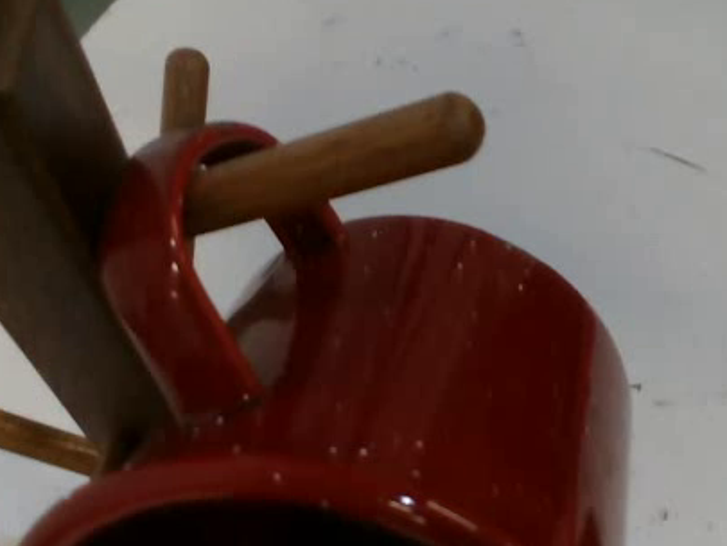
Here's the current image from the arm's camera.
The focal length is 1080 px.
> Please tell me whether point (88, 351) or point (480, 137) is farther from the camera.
point (88, 351)
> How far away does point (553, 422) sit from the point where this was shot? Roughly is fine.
6 in
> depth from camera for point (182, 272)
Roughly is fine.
6 in
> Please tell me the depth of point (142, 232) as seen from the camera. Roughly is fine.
6 in
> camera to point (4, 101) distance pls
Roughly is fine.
5 in
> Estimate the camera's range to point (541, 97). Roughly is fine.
21 in
